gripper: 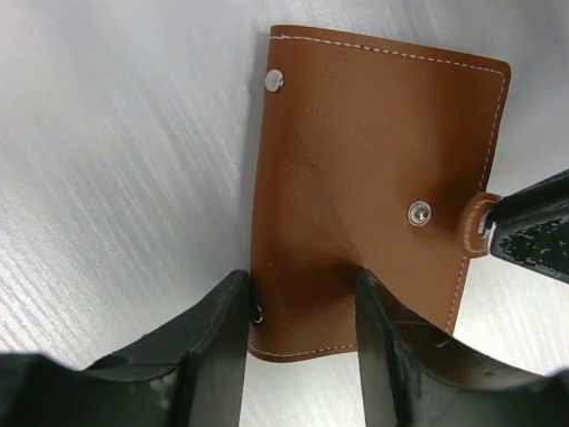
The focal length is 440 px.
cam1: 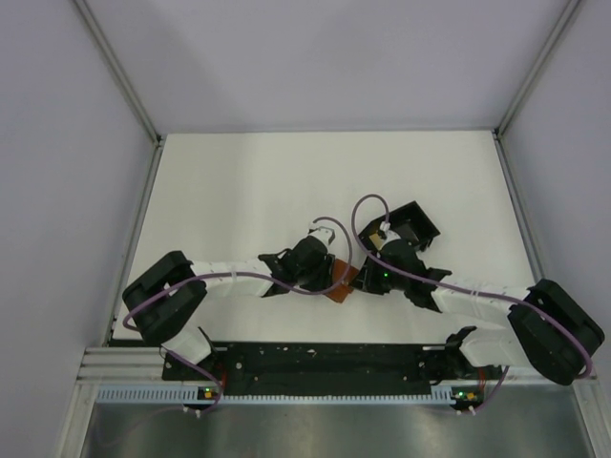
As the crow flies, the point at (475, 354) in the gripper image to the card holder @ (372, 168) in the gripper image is 8.3 centimetres.
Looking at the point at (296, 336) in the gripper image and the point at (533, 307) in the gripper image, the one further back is the point at (533, 307) in the gripper image.
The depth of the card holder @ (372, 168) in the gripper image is 14.9 centimetres.
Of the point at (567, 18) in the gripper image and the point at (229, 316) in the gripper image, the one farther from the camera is the point at (567, 18) in the gripper image.
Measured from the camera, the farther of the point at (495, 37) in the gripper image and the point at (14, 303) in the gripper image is the point at (495, 37) in the gripper image.
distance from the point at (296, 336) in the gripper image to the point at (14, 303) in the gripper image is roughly 9.1 centimetres
